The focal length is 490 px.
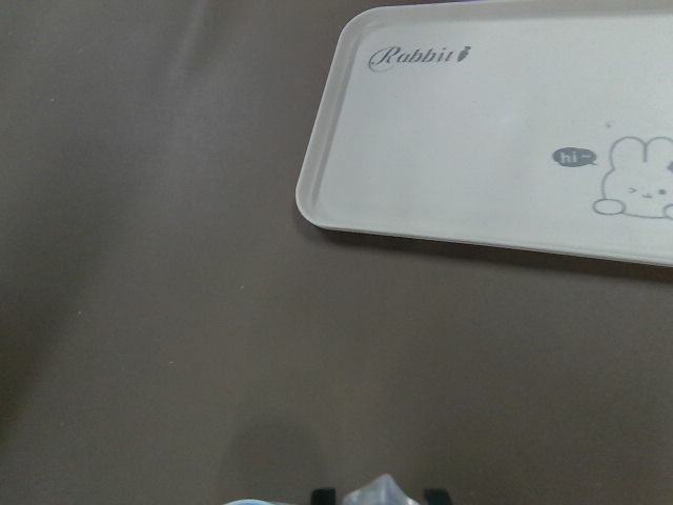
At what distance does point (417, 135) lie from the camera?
39.3 centimetres

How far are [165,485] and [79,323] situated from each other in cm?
16.4

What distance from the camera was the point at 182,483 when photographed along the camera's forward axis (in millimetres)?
342

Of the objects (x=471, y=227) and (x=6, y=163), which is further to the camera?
(x=6, y=163)

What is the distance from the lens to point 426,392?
0.318m

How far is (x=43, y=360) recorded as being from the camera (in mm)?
418

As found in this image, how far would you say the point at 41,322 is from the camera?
43.4cm

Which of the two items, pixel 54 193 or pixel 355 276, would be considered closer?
pixel 355 276

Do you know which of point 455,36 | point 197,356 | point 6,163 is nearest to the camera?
point 197,356

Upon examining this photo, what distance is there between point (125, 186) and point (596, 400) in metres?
0.428

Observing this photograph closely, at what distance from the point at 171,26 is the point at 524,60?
0.379m

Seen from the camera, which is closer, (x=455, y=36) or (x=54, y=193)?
(x=455, y=36)

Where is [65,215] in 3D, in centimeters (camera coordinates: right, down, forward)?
(-26.7, -3.5, 47.7)

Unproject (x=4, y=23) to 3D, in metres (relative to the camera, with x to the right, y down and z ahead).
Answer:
(-0.448, -0.306, 0.649)

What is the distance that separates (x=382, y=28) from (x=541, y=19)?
135 mm

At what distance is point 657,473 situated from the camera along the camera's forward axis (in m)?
0.267

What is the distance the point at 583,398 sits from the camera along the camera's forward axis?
292mm

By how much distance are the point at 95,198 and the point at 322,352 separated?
0.938ft

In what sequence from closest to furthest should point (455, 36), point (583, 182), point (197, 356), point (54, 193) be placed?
point (583, 182)
point (197, 356)
point (455, 36)
point (54, 193)

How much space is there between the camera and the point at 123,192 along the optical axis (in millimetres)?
466

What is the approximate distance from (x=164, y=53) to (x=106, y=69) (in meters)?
0.075

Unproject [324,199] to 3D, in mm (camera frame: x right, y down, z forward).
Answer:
(-11, -42, 396)

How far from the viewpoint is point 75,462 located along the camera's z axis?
37.3 cm
